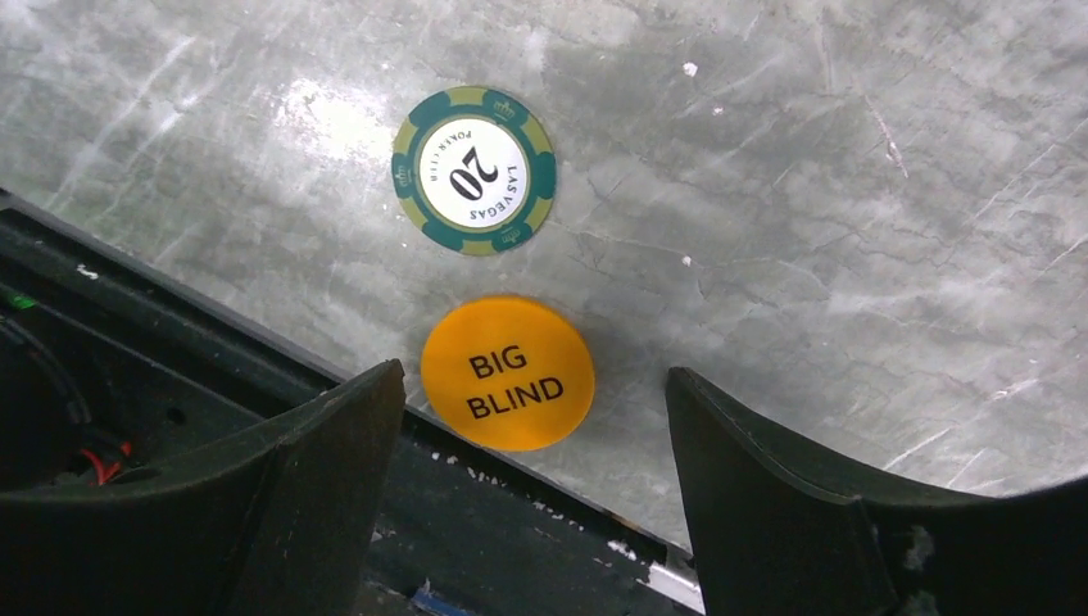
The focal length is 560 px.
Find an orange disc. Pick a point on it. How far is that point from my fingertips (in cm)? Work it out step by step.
Where the fingertips would meet: pixel (532, 375), depth ≈ 14.9 cm
Orange disc: pixel (508, 362), depth ≈ 15.3 cm
Ahead = object depth - fingertip depth = 15.3 - 14.9 = 0.4 cm
Right of the fingertips ≈ -0.7 cm
Down from the fingertips ≈ -0.3 cm
Total distance = sqrt(ahead^2 + right^2 + down^2) = sqrt(0.4^2 + (-0.7)^2 + (-0.3)^2) = 0.9 cm
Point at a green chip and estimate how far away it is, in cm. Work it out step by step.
Position in the image: (474, 157)
Edge pixels: (447, 90), (501, 251)
Size in the image = sqrt((501 - 447)^2 + (251 - 90)^2) = 170 px
Physical size ≈ 4.0 cm
Distance = focal length * physical size / size in the image = 560 * 4.0 / 170 = 13.2 cm
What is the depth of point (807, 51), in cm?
11.8
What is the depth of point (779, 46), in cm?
11.8
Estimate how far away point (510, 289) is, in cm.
14.8
